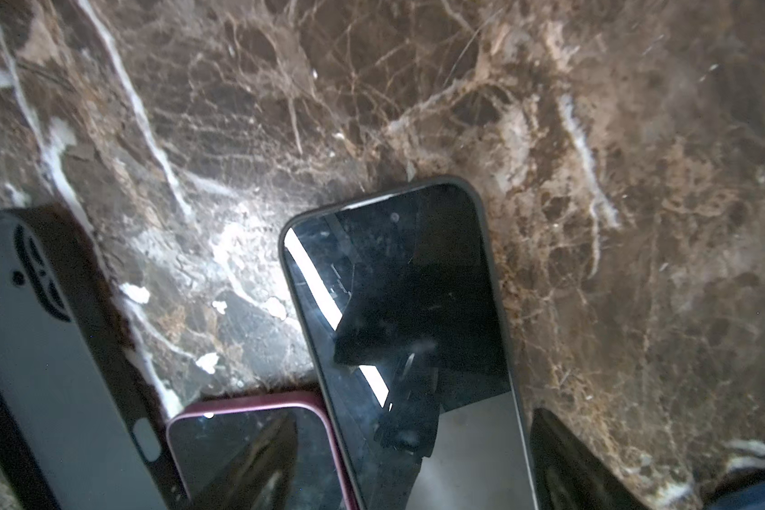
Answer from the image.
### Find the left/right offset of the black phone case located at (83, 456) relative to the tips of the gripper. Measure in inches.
6.0 left

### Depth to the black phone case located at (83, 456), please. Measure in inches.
5.5

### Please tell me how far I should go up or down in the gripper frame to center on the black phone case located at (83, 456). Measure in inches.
2.2 down

